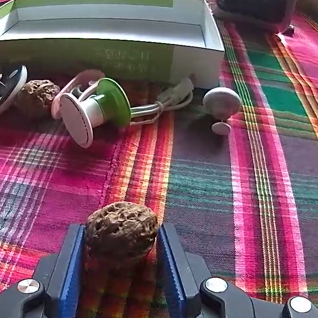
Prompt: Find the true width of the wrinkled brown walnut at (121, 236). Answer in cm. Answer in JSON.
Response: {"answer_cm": 2.7}

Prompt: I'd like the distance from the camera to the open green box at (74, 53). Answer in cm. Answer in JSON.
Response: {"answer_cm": 20.6}

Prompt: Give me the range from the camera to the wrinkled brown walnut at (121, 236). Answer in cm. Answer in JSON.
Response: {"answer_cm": 10.2}

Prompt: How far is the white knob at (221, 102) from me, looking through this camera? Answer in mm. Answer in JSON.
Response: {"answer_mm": 171}

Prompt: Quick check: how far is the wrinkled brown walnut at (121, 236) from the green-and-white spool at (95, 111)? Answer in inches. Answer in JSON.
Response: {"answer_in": 3.2}

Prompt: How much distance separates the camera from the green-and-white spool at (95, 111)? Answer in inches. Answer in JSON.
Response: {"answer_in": 6.3}

